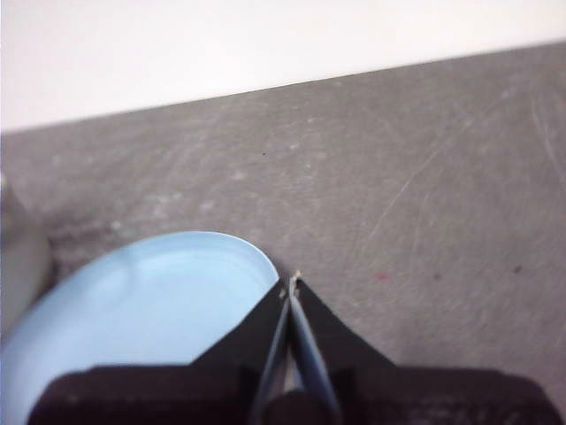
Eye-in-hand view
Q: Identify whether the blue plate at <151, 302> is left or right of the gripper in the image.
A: Left
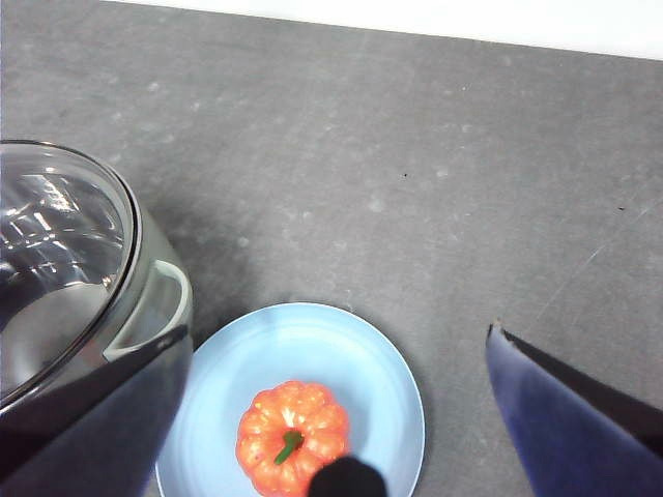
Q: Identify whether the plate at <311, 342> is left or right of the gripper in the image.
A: Left
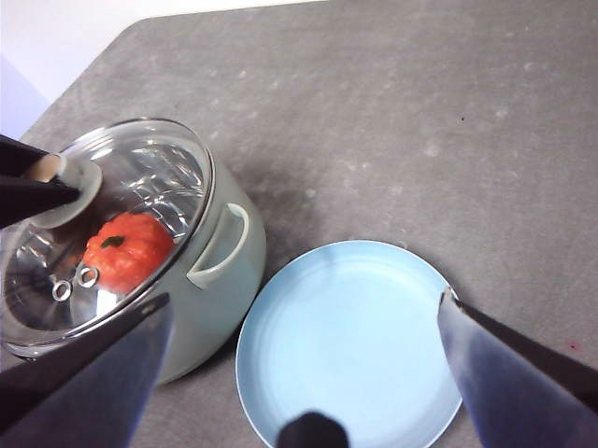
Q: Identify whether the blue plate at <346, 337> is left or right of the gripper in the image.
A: Right
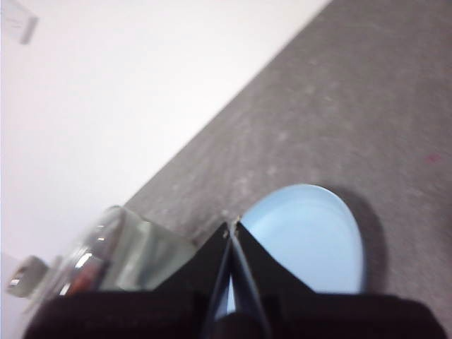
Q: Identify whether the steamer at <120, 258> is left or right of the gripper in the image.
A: Left
